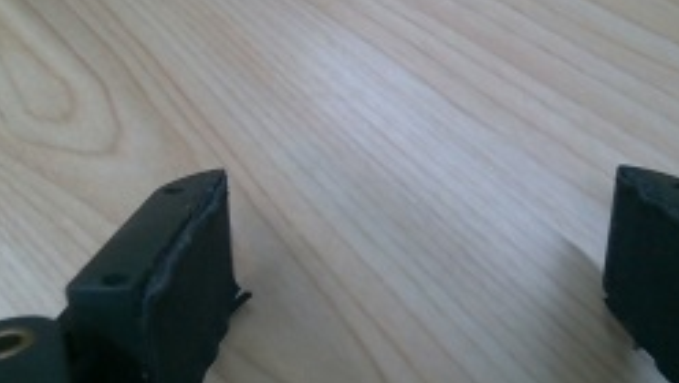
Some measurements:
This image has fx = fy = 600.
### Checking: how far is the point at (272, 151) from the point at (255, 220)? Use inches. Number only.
0.6

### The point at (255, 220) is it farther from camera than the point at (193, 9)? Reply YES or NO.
NO.

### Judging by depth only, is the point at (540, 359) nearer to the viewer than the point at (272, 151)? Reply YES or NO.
YES.

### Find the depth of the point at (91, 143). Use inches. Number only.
4.8

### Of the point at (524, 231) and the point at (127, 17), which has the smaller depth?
point at (524, 231)

